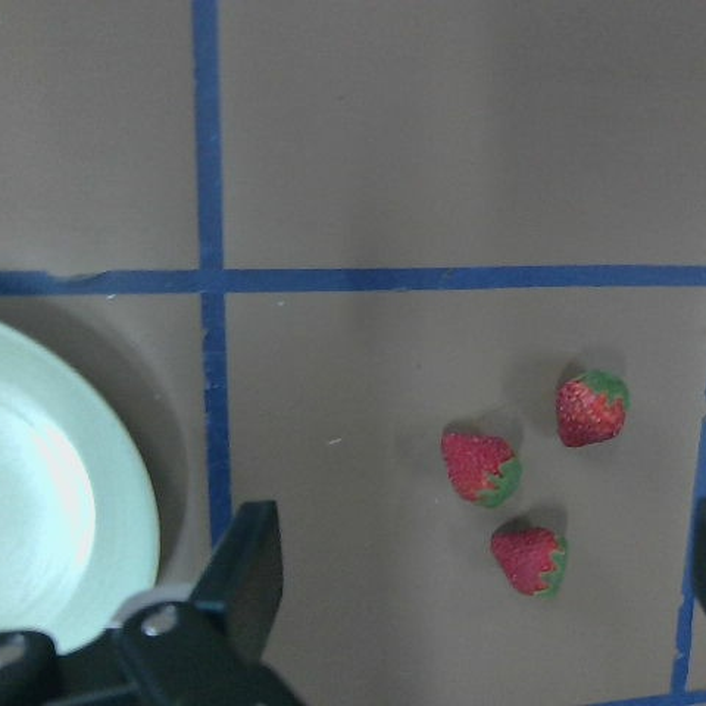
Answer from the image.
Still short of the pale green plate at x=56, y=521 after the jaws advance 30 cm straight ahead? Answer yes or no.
no
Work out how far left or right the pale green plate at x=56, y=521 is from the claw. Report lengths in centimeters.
17.3 cm left
